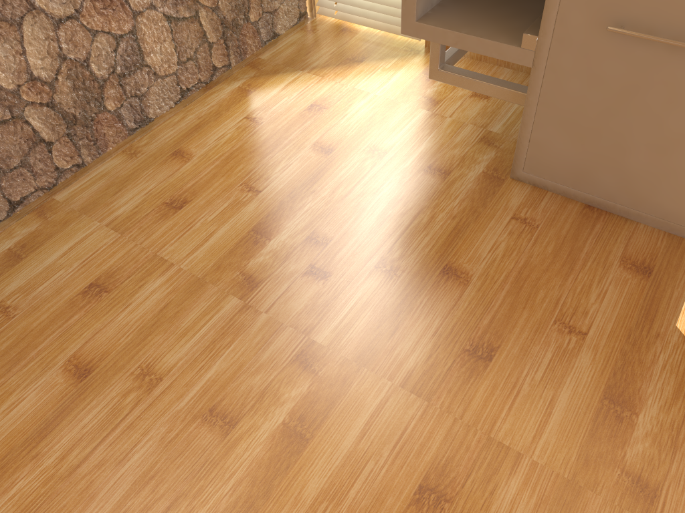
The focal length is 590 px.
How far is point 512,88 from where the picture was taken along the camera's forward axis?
1378mm

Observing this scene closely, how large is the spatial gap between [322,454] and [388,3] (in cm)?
152

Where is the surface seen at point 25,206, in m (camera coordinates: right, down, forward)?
(-0.79, -0.13, 1.48)

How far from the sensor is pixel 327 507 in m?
0.96

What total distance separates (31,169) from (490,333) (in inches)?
45.4

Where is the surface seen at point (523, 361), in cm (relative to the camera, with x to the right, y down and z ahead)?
(35, 20, 113)

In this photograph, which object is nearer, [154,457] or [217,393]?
[154,457]

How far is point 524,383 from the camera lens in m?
1.10

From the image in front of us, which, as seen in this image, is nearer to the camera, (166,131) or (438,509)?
(438,509)

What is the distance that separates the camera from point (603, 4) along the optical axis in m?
1.12

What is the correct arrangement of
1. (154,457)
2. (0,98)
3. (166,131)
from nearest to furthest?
(154,457)
(0,98)
(166,131)

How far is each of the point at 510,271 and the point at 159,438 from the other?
0.79 meters

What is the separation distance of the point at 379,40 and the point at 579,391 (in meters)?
1.40

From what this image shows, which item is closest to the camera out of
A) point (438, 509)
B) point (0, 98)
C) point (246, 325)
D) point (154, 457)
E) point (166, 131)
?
point (438, 509)

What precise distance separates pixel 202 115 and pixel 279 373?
948mm

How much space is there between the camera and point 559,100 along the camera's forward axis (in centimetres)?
129

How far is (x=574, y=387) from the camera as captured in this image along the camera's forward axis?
109 cm

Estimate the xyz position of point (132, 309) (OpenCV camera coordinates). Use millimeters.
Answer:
(-448, 114, 1266)

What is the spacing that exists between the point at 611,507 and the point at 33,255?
1.30m

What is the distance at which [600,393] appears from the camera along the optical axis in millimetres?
1078

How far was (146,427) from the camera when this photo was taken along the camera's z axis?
1.07m

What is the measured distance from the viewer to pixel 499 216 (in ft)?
4.62

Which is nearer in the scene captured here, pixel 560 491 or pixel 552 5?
pixel 560 491
